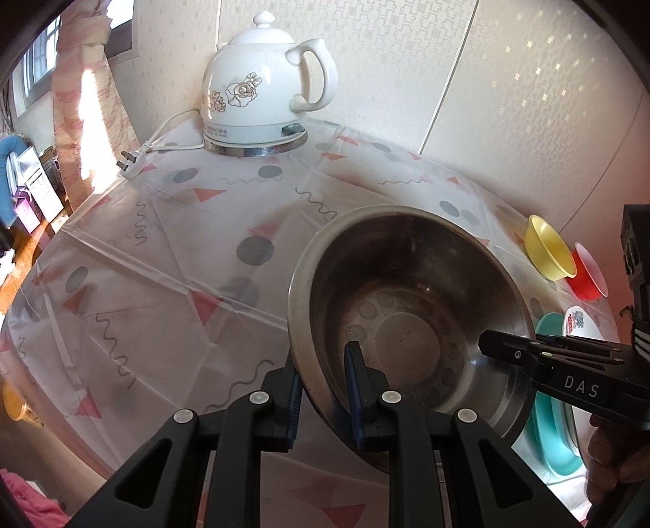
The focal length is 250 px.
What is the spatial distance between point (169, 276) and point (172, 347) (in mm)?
58

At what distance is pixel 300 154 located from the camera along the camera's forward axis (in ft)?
0.950

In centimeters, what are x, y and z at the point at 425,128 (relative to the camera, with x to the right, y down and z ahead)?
(17.1, -26.0, 33.3)

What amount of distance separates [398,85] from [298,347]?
403 mm

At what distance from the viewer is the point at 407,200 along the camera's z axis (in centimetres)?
27.3

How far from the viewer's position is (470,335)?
17.3 cm

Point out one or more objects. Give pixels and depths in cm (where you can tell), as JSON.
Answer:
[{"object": "window", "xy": [39, 69]}, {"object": "kettle", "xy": [260, 94], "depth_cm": 21.0}]

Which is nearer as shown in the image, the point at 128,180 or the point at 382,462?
the point at 382,462

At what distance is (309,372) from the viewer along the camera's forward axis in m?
0.098

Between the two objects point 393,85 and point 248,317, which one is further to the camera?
point 393,85

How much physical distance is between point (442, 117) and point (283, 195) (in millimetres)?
305

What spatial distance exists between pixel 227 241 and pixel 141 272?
80 millimetres

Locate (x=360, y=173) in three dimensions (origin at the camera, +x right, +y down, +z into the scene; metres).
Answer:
(0.046, -0.137, 0.286)

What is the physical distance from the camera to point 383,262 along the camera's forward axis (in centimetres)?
18.0

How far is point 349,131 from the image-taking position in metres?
0.357

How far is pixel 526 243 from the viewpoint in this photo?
27.4 centimetres

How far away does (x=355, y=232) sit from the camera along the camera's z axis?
15.6cm

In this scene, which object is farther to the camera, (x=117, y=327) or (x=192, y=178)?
(x=192, y=178)
